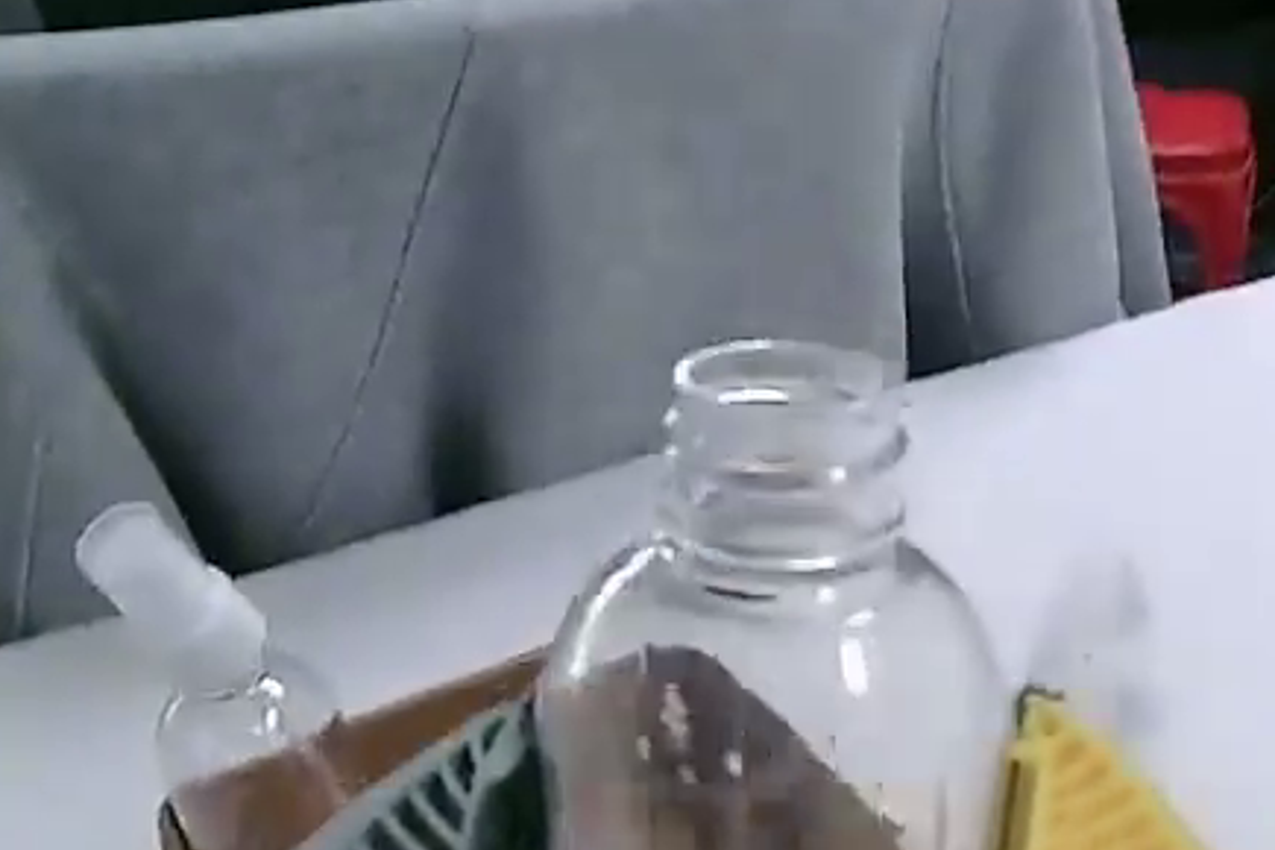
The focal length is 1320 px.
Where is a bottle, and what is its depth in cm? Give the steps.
Location: (775, 696)
Endpoints: (543, 748), (1006, 748)
Size in pixels = 1006 - 543 = 463 px
True size ≈ 4.0 cm
Distance = focal length * true size / size in pixels = 1320 * 4.0 / 463 = 11.4 cm
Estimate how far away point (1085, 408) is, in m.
0.554
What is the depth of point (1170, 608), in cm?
44.3
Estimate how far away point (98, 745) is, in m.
0.464
